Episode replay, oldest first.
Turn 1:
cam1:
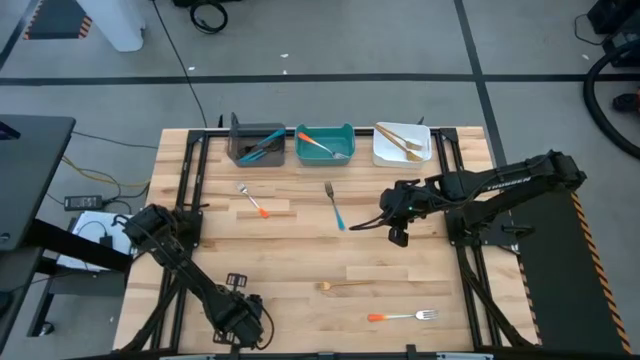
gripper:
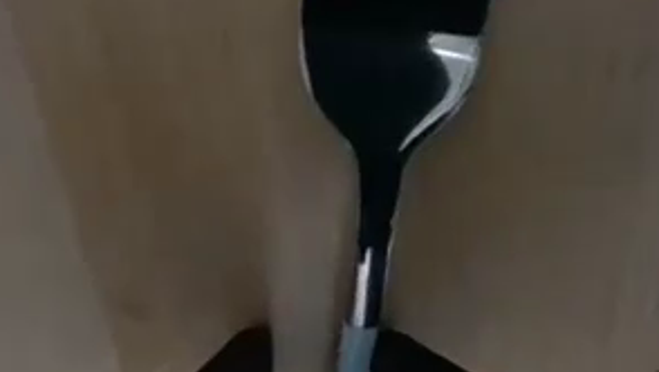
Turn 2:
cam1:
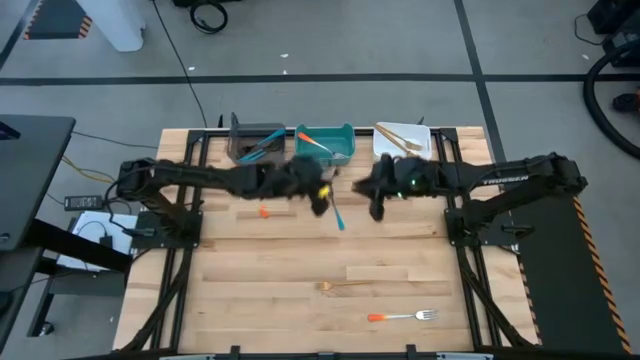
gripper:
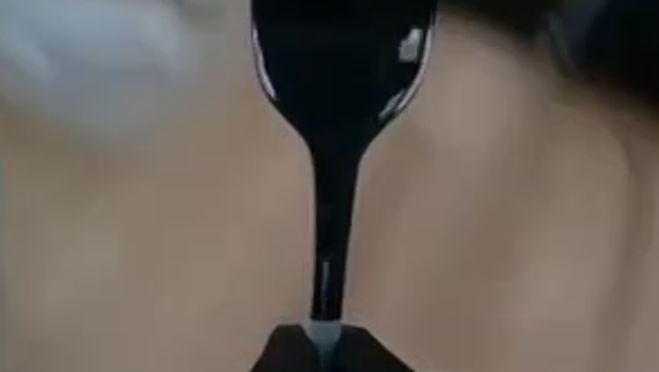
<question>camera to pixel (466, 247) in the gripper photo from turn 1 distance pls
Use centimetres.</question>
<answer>The range from the camera to pixel (466, 247) in the gripper photo from turn 1 is 9.5 centimetres.</answer>
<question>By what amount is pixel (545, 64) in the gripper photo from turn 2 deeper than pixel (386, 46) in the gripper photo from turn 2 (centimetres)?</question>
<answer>The range offset of pixel (545, 64) in the gripper photo from turn 2 beyond pixel (386, 46) in the gripper photo from turn 2 is 39.3 centimetres.</answer>
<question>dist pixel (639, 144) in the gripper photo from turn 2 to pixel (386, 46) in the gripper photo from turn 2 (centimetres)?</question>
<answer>The straight-line distance between pixel (639, 144) in the gripper photo from turn 2 and pixel (386, 46) in the gripper photo from turn 2 is 40.1 centimetres.</answer>
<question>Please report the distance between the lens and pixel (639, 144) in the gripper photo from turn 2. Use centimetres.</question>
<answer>Seen from the camera, pixel (639, 144) in the gripper photo from turn 2 lies at a depth of 46.5 centimetres.</answer>
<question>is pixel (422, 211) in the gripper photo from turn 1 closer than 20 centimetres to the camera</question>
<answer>yes</answer>
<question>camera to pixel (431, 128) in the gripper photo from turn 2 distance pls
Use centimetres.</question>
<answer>Pixel (431, 128) in the gripper photo from turn 2 appears at a camera distance of 44.1 centimetres.</answer>
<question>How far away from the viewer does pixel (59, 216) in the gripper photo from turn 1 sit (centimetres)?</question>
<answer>The range from the camera to pixel (59, 216) in the gripper photo from turn 1 is 8.9 centimetres.</answer>
